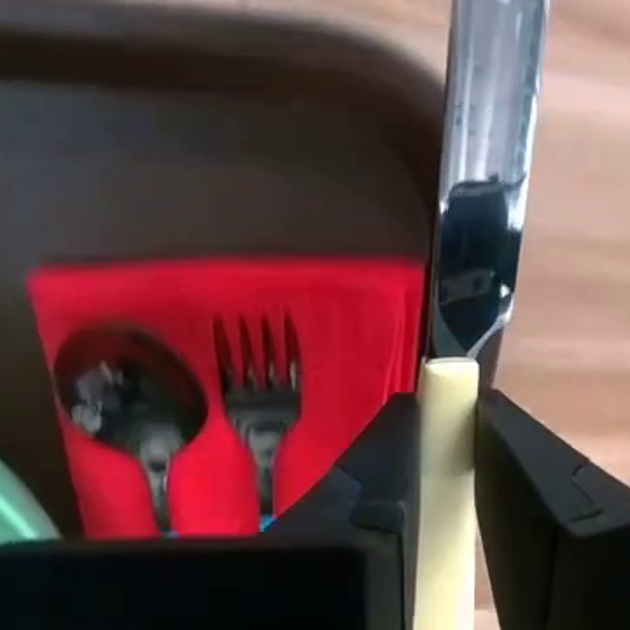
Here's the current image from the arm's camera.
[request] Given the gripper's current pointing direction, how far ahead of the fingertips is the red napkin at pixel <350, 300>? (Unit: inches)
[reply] 2.9 inches
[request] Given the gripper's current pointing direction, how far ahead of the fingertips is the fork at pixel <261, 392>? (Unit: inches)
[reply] 2.8 inches
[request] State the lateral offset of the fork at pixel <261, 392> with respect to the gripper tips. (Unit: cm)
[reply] left: 5.1 centimetres
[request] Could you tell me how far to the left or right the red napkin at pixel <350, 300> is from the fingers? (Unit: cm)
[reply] left: 2.2 centimetres
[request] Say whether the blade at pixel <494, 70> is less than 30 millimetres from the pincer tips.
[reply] nope
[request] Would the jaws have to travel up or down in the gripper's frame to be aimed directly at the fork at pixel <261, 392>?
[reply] down
